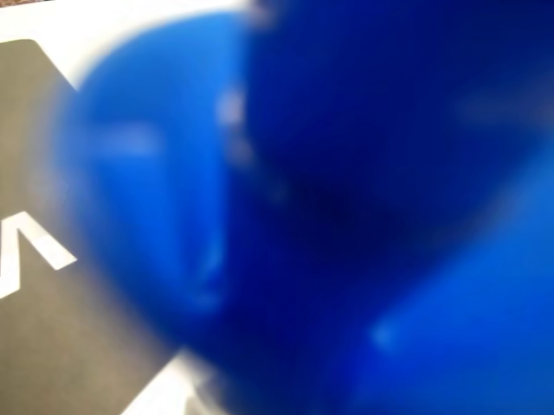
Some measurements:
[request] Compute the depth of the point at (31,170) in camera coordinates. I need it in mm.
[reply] 144 mm
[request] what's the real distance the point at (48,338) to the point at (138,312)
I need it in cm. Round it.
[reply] 3 cm
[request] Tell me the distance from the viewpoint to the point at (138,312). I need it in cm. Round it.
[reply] 11 cm
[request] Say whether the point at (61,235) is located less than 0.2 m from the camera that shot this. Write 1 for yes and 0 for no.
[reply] 1
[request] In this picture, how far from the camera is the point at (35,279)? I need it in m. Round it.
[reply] 0.11 m
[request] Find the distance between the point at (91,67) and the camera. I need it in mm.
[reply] 200 mm
